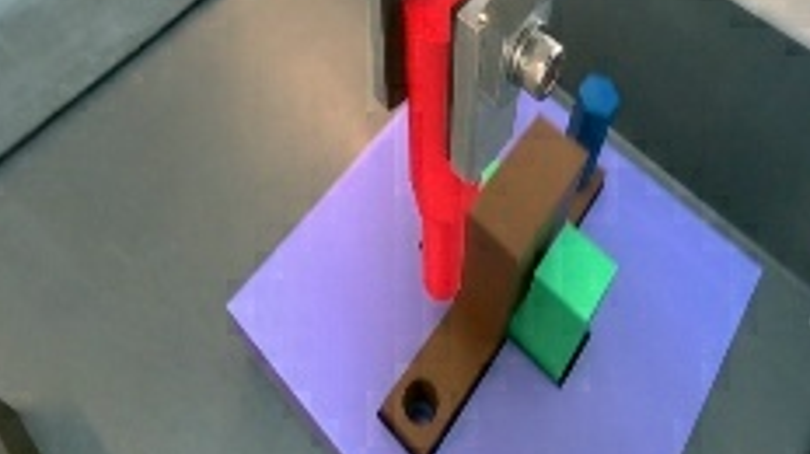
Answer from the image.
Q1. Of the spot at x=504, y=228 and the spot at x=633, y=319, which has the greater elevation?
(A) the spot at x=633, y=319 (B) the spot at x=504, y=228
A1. B

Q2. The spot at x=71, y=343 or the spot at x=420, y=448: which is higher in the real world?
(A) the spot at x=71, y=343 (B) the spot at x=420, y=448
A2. B

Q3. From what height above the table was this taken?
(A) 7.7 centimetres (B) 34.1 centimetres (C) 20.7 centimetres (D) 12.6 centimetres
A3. B

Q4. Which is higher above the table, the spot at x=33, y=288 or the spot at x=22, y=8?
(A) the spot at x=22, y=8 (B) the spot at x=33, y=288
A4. A

